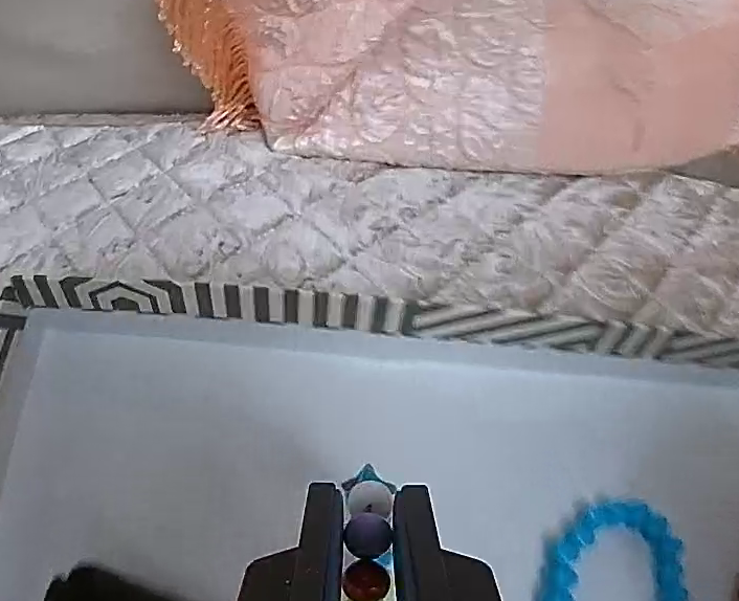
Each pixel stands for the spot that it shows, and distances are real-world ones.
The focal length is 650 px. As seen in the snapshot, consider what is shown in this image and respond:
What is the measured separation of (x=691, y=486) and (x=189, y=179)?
26.2 cm

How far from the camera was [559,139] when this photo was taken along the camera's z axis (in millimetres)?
304

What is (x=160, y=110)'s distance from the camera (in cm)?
34.4

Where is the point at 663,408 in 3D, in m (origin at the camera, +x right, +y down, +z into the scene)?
(0.121, 0.043, 0.244)

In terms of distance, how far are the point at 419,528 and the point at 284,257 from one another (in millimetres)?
185

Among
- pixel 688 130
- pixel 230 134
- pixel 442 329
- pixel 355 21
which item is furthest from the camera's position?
pixel 230 134

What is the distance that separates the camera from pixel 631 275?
29.1 centimetres

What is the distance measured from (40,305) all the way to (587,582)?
22.3cm

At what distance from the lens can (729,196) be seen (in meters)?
0.34

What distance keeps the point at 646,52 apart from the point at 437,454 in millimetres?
205

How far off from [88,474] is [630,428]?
0.20 m

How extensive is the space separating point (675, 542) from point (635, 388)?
0.219 ft

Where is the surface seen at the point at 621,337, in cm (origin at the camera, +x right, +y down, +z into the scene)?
(9.4, 1.3, 22.9)

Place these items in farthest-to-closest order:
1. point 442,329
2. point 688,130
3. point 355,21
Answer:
point 688,130 > point 355,21 > point 442,329

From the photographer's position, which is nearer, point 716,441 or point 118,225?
point 716,441

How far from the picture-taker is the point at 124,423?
21.8cm

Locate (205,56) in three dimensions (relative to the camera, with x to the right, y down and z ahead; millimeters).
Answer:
(-75, -115, 280)

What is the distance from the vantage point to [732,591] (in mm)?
200

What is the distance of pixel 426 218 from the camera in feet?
0.98

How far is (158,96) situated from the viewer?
0.34m

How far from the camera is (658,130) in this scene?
29.3 cm

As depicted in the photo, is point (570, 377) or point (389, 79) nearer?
point (570, 377)

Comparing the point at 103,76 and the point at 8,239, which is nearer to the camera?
the point at 8,239
